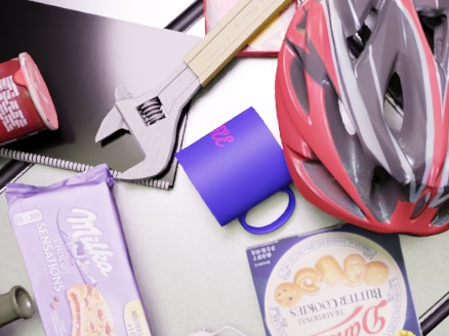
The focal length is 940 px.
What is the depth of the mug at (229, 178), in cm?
87.1
